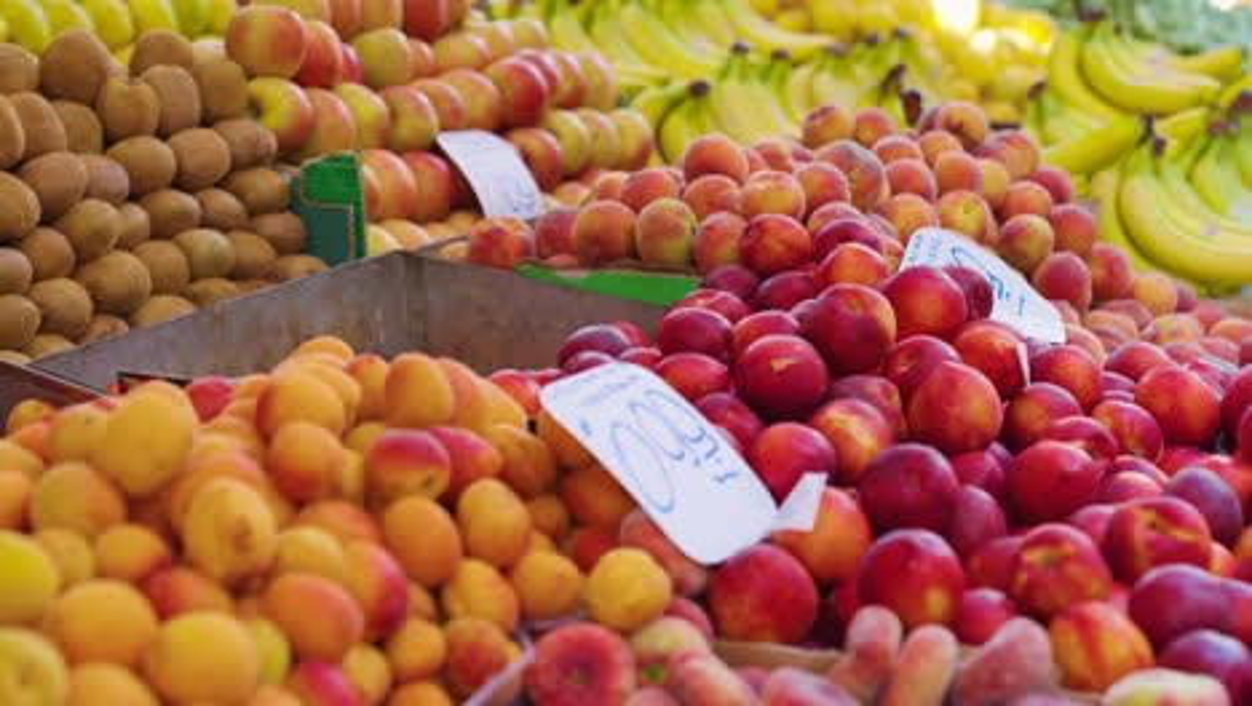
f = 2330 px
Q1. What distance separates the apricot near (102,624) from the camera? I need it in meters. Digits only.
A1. 0.90

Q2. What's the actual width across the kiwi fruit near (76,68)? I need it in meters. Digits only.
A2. 0.05

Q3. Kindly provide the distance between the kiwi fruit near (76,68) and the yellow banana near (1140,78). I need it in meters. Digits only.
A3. 1.39

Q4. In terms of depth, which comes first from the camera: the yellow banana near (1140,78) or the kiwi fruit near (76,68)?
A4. kiwi fruit

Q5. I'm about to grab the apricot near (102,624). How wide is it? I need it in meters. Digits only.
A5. 0.04

